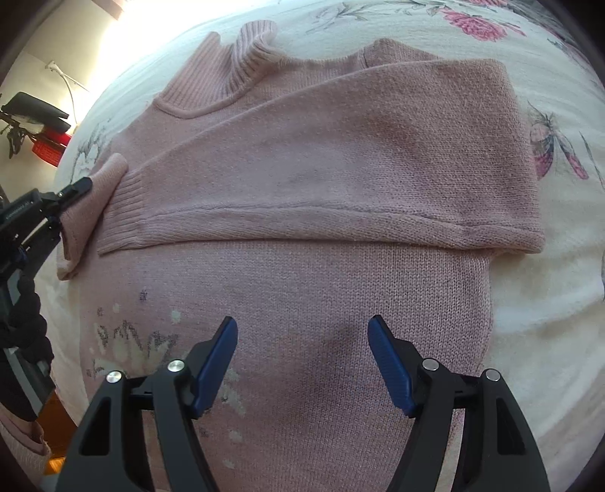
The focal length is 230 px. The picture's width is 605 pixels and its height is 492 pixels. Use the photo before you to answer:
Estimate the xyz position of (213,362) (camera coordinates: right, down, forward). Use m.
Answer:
(-0.035, 0.041, 0.080)

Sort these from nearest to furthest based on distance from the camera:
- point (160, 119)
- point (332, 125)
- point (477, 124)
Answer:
point (477, 124) → point (332, 125) → point (160, 119)

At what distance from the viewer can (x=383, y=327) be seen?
99 mm

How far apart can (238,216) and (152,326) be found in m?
0.134

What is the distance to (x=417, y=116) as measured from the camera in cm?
11.6

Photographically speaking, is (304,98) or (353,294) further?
(304,98)

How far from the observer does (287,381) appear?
0.136m

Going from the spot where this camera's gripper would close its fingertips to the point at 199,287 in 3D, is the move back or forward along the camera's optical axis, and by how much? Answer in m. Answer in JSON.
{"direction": "forward", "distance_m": 0.037}

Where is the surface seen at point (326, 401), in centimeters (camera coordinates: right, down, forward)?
(1.5, 9.1, 12.7)

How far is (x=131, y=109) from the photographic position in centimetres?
23.0

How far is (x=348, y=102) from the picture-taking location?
0.450 ft

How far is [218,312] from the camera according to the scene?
15.8 centimetres

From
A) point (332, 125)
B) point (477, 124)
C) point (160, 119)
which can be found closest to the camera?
point (477, 124)

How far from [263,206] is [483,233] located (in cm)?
14.3

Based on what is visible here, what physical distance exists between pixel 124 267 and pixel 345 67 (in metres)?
0.293

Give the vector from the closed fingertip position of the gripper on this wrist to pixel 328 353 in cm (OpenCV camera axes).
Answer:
(1.4, 2.1, 0.2)

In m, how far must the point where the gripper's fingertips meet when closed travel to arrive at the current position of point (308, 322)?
0.010

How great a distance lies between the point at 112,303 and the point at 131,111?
28.4cm

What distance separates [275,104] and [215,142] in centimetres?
6.3

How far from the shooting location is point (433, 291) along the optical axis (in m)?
0.117

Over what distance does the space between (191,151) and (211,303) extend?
0.144 m

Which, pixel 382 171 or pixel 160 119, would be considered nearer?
pixel 382 171

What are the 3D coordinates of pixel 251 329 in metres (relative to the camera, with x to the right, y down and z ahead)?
(-0.035, 0.049, 0.149)

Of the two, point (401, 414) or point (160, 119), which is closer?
point (401, 414)

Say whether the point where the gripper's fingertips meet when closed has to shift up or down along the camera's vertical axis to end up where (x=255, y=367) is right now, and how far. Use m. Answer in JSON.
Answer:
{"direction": "down", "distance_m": 0.039}

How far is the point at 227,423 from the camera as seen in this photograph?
0.475ft

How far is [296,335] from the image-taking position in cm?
13.9
